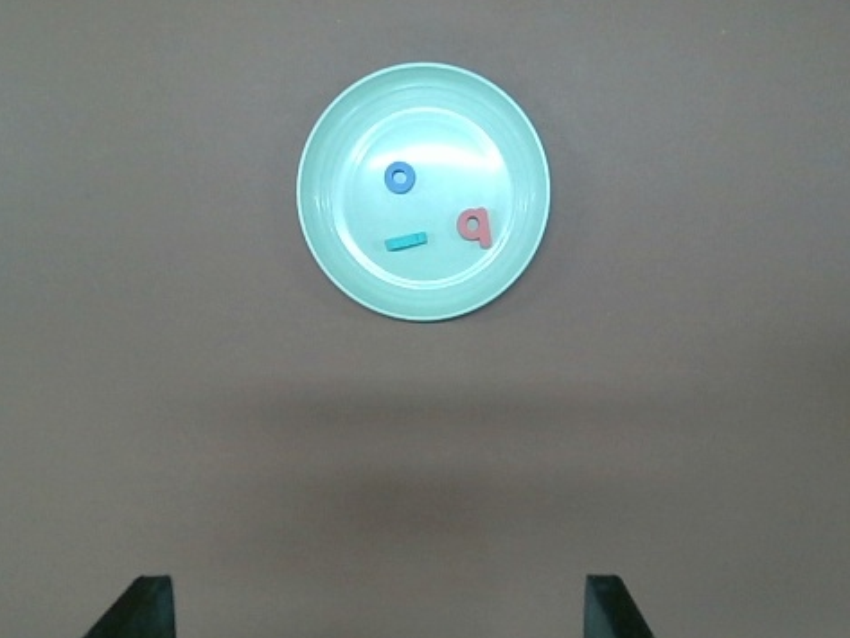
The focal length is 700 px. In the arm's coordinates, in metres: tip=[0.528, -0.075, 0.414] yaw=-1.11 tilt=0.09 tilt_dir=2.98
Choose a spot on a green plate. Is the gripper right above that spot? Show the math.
Green plate: at (423, 148)
Spot straight below the gripper: (439, 323)
Error right in the picture ≈ -0.010 m
Error up in the picture ≈ 0.141 m
Picture right, in the arm's axes = (cos(yaw), sin(yaw)) = (cos(-1.11), sin(-1.11)) = (0.445, -0.896)
Picture up, in the arm's axes = (-sin(yaw), cos(yaw)) = (0.896, 0.445)
Move = error right × picture right + error up × picture up = -0.010 × (0.445, -0.896) + 0.141 × (0.896, 0.445) = (0.122, 0.072) m
Goal = tip + move = (0.528, -0.075) + (0.122, 0.072) = (0.650, -0.003) m
Length of the move = √(0.122² + 0.072²) = 0.142 m
Lined up (within 0.02 m)? 0.142 ≥ 0.02, so no
